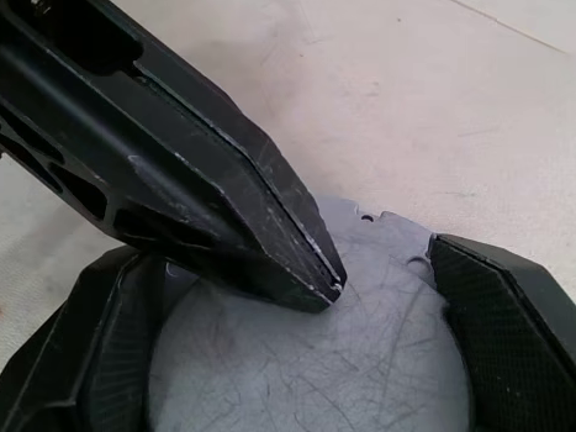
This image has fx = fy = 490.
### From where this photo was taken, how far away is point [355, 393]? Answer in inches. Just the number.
3.2

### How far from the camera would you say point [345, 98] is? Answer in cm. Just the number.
16.9

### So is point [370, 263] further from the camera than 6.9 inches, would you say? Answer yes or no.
no

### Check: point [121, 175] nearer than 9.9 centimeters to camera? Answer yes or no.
yes

